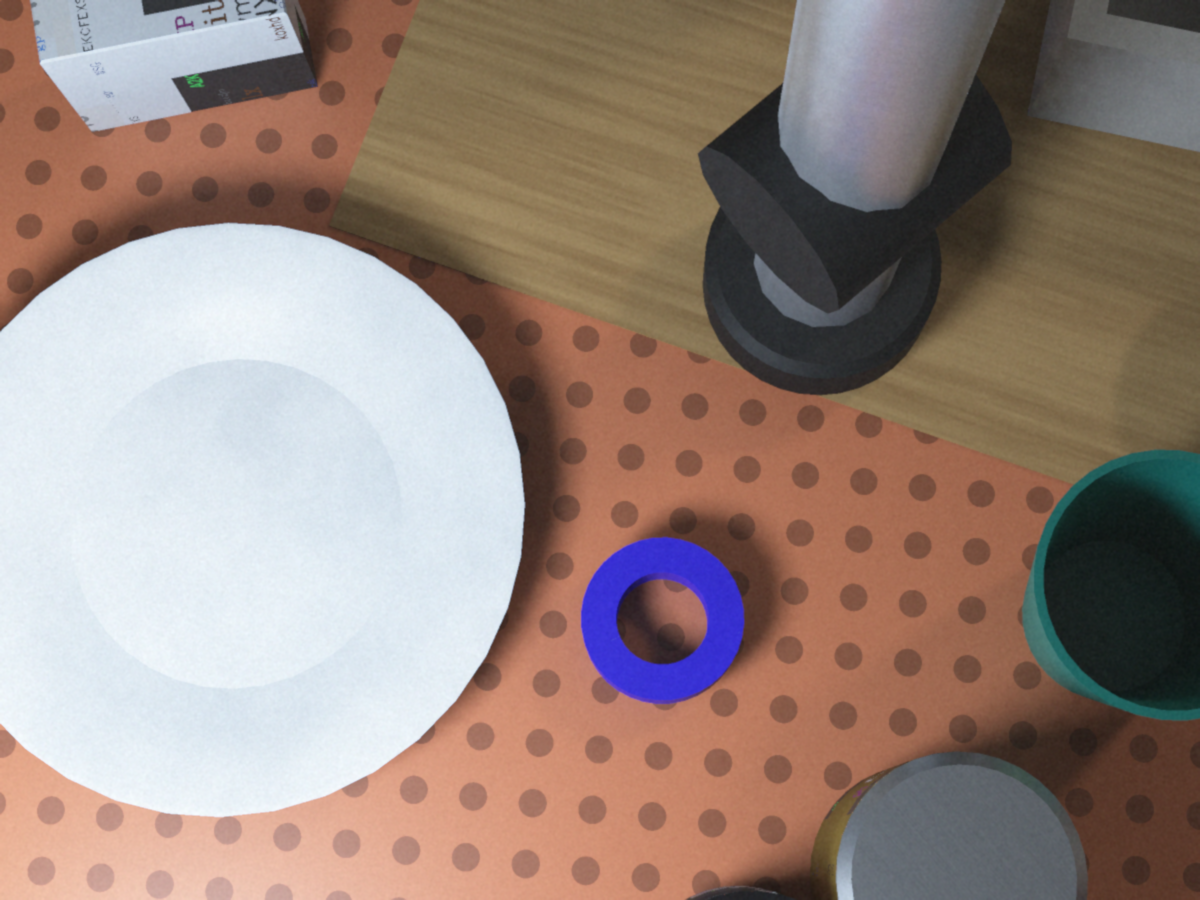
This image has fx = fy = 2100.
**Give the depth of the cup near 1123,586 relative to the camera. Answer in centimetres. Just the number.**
74

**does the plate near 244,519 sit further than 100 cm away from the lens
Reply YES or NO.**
NO

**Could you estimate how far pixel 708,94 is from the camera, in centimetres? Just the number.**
78

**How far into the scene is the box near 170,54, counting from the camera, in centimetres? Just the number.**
73

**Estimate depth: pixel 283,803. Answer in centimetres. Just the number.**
71

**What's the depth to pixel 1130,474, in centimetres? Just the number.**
67

